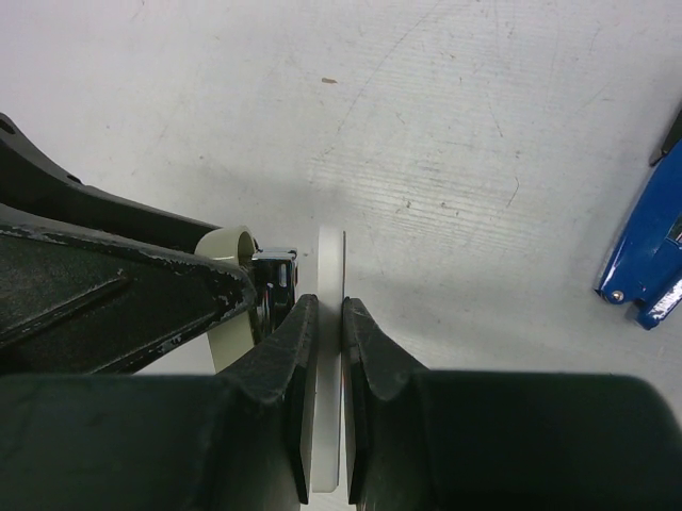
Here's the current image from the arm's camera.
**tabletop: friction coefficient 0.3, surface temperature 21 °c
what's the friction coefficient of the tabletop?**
it's 0.3

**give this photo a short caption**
gripper at work over a worn tabletop

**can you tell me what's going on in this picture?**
two dark gripper fingers are closed around a thin pale strip above a scuffed light surface, with a black object on the left and part of a blue one on the right.

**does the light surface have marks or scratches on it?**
yes, it has a number of scratches and small marks.

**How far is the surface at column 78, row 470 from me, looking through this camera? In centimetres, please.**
2.9

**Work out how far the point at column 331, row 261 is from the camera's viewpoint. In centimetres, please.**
13.6

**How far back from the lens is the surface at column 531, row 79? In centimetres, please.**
26.8

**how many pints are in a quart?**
there are 2 pints in a quart.

